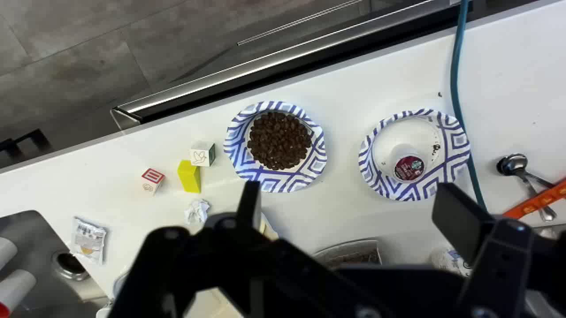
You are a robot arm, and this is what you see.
**Question:** how far away is the orange strip from the camera in this shot
Roughly is fine. Reply in plain English.
**Answer:** The orange strip is at a depth of 47cm.

**Question:** Point to the yellow block, then give the depth in centimetres.
**Answer:** (189, 177), 51cm

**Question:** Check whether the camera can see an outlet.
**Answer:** no

